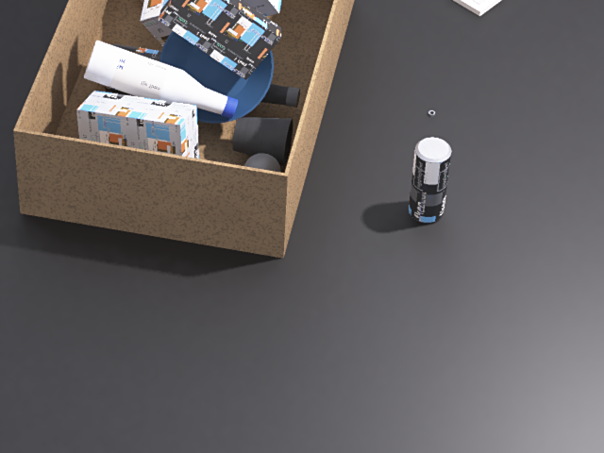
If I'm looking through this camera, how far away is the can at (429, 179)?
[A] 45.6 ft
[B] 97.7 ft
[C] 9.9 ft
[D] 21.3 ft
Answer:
[C]
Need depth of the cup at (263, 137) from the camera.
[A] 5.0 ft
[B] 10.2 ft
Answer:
[B]
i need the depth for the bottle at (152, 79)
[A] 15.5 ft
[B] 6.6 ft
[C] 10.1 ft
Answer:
[C]
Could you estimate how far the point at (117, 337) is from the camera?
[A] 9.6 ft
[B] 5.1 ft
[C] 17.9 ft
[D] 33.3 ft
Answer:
[A]
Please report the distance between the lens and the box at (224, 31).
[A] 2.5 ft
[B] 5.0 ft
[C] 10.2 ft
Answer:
[C]
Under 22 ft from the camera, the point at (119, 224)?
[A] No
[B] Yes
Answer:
[B]
